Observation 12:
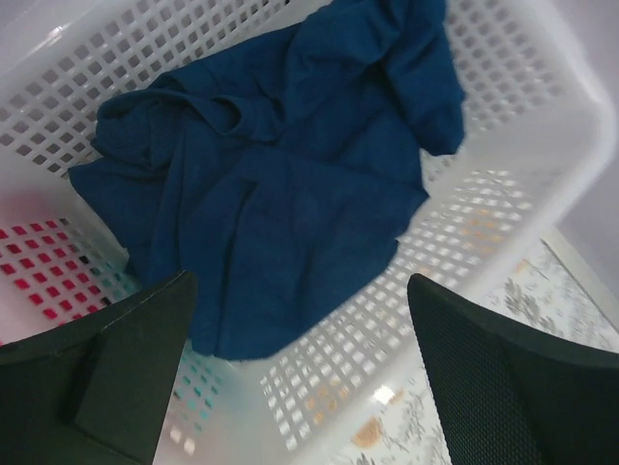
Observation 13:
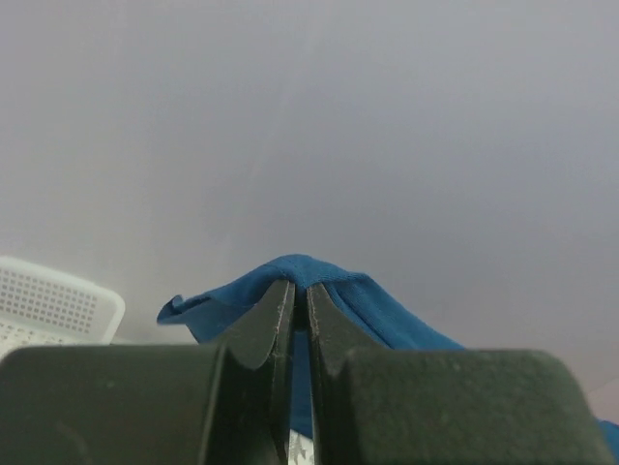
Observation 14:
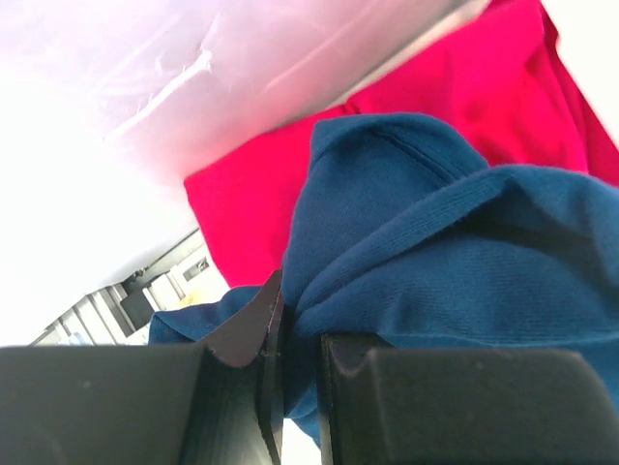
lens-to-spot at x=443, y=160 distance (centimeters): 13.4
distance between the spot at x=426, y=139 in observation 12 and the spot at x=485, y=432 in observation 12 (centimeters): 25.3
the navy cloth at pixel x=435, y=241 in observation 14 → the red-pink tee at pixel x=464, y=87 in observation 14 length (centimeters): 10.1
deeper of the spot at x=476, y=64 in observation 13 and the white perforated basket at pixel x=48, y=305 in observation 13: white perforated basket at pixel x=48, y=305 in observation 13
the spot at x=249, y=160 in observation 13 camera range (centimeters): 49.2
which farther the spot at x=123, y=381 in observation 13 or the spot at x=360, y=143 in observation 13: spot at x=360, y=143 in observation 13
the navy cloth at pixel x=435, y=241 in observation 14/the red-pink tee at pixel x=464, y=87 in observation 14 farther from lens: red-pink tee
